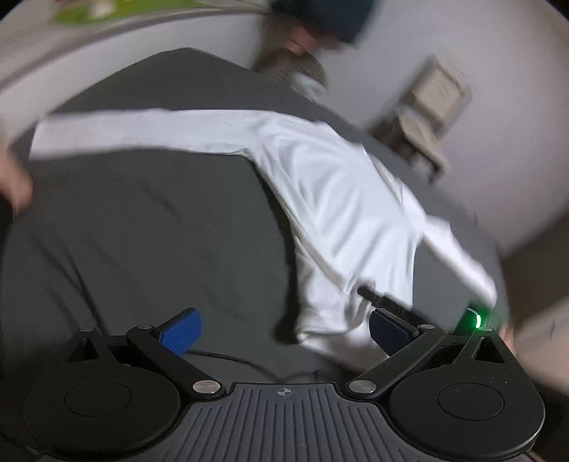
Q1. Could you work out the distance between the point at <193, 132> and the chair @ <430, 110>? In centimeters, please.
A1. About 191.6cm apart.

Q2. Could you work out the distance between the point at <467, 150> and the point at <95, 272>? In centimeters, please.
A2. About 244.7cm apart.

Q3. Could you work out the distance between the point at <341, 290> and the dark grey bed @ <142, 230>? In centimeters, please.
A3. About 26.6cm apart.

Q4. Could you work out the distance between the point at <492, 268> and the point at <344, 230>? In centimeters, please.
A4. About 73.9cm apart.

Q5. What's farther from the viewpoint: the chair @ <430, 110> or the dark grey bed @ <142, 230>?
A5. I think the chair.

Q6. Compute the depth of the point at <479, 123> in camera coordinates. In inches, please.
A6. The camera is 59.7in from the point at <479, 123>.

